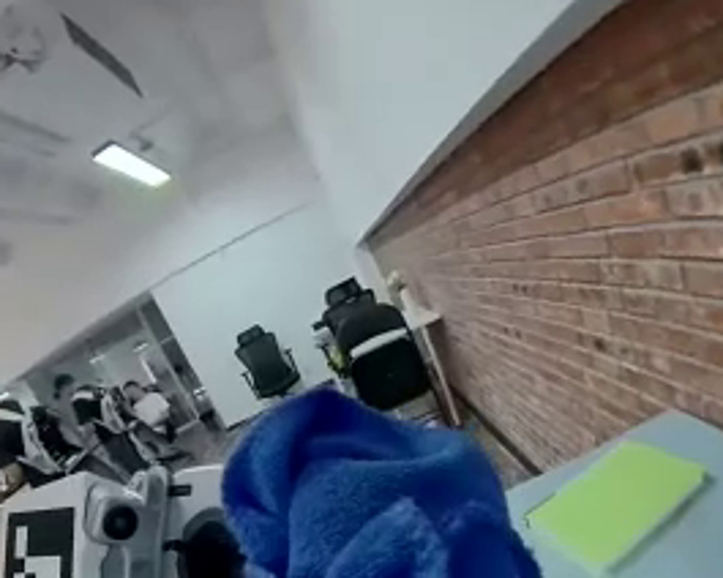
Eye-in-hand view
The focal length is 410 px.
Tell me the distance between the camera and the point at (x=195, y=99). Use feet. Return JSON.
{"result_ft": 11.7}

Find the depth of the point at (x=293, y=265). Use feet. Return JSON.
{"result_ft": 16.5}

What's the z-distance of the point at (x=377, y=276) from the camera (feet)? Return JSON.
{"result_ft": 15.2}

Quick sanity check: the bunched blue cloth @ (x=369, y=552) more than 0.1 feet out from the camera? Return JSON.
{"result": true}

